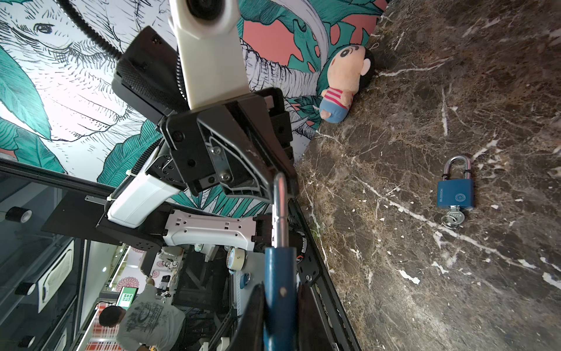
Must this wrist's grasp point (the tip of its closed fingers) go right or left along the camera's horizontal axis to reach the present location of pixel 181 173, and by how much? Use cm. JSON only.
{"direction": "left", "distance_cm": 7.6}

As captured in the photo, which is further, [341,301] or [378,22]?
[378,22]

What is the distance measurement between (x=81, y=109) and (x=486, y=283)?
893 millimetres

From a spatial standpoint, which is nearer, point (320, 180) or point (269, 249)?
point (269, 249)

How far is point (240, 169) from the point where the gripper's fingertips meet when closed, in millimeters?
86

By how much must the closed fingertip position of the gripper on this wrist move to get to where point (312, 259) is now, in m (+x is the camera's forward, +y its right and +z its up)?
(0.385, 0.084, -0.126)

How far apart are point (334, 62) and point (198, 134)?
1.524 ft

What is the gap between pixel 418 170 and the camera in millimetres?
325

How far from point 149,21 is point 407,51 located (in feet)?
1.978

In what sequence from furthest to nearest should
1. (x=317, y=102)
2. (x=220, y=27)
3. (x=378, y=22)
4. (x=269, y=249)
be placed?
(x=317, y=102) > (x=378, y=22) > (x=220, y=27) > (x=269, y=249)

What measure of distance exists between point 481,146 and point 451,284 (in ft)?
0.572

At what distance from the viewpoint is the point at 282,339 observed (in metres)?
0.062

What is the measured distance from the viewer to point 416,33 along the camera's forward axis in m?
0.410

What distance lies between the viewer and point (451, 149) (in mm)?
292

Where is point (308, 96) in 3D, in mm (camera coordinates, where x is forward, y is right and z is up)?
(655, 101, 264)

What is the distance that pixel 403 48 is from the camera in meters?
0.429

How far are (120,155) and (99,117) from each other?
11.3 cm

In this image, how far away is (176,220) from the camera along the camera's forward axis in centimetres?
43.5

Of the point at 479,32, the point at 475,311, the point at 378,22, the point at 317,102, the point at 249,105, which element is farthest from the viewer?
the point at 317,102

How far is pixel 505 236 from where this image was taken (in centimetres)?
22.0

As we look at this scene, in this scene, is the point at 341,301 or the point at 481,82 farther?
the point at 341,301

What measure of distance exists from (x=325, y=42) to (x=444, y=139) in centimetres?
44.5

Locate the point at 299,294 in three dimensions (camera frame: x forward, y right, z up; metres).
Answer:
(0.078, 0.009, -0.042)

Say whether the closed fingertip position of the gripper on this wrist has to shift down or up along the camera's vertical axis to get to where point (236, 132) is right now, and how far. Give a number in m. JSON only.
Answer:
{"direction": "up", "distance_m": 0.078}

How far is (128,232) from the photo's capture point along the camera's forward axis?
374 mm

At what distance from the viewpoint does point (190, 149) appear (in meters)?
0.150

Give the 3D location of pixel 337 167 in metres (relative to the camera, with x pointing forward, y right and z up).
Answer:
(0.506, 0.153, 0.034)
